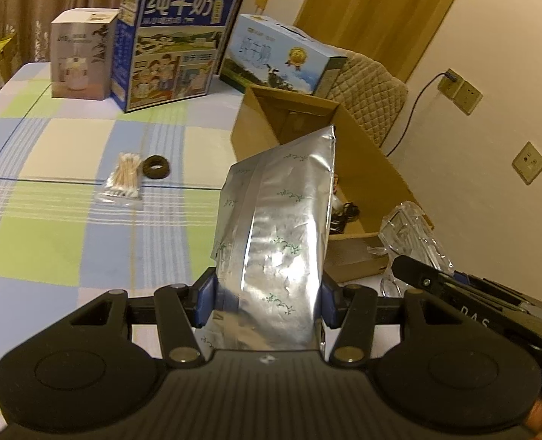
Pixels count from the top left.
the spot at <327, 140> depth	7in
far object the spot at <499, 295> vs the spot at <118, 168>	the spot at <118, 168>
camera range gap the spot at <185, 12> over the spot at <256, 302>	11in
the spot at <363, 88> z-depth	33in
the spot at <424, 160> range from camera	34in
